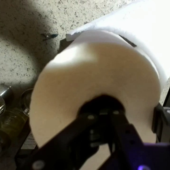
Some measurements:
So how far away from us is the spot at pixel (58,88) in this picture, in cm? Leave out the unit.
13.2
So how far away from us is the spot at pixel (139,76) in this picture, in cm? Leave out the unit.
12.8
So how far away from us is the spot at pixel (169,98) in this picture, in cm? Leave out the unit.
61.6
So how far away from us is the spot at pixel (154,80) in this picture, in cm? Leave out the unit.
12.9
So how far away from us is the spot at pixel (96,78) in this picture, in cm? Leave out the unit.
12.9
So how far away from us is the spot at pixel (9,36) in this picture, in cm? Leave out the unit.
58.5
What is the depth value of the spot at pixel (150,162), in cm? Leave out the unit.
7.1
